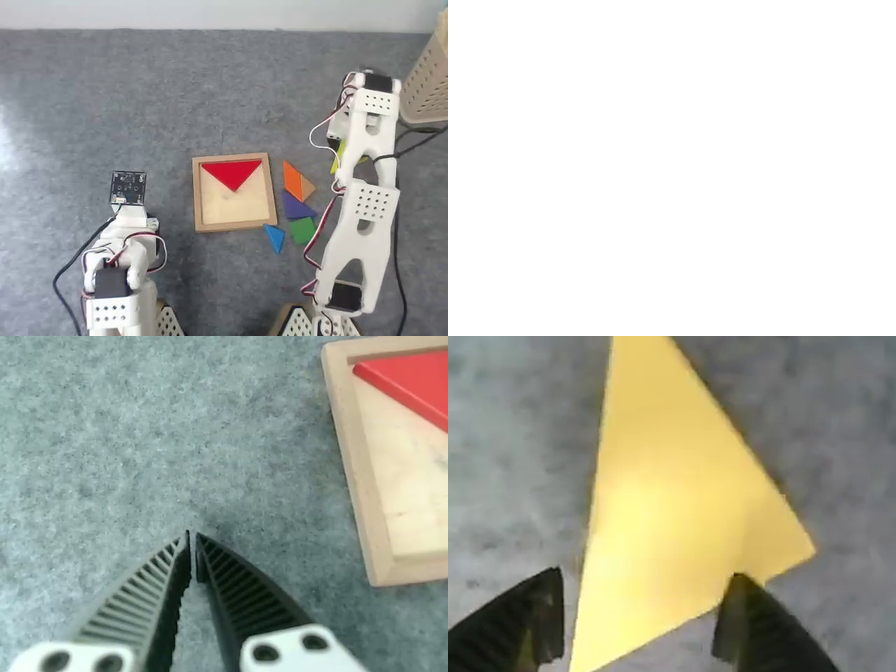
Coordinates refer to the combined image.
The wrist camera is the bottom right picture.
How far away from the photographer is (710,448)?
127 mm

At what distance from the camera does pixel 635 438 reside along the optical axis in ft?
0.407

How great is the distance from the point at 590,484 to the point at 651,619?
1.65 inches

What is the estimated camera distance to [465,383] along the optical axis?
4.49 inches

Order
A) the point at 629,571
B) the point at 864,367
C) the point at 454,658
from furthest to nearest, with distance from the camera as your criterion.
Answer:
the point at 629,571 > the point at 864,367 > the point at 454,658

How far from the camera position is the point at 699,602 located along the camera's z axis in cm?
14.9

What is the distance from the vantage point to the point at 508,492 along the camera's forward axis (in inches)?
5.03

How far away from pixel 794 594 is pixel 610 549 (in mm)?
46

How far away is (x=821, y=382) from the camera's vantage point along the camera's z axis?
12.0cm

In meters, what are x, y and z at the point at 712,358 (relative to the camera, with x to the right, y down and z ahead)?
(0.008, -0.028, 0.117)

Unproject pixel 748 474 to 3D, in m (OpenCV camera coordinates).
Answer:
(0.016, -0.006, 0.130)

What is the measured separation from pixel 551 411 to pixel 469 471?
0.077ft

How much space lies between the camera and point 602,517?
13.4cm

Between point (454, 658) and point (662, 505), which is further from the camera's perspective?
point (662, 505)

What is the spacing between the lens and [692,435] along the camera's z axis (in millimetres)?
125

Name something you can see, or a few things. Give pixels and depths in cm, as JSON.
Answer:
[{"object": "yellow triangle", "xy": [670, 480], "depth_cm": 13.0}]

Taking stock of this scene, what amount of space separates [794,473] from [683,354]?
0.036 metres

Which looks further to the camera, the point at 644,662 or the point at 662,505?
the point at 644,662
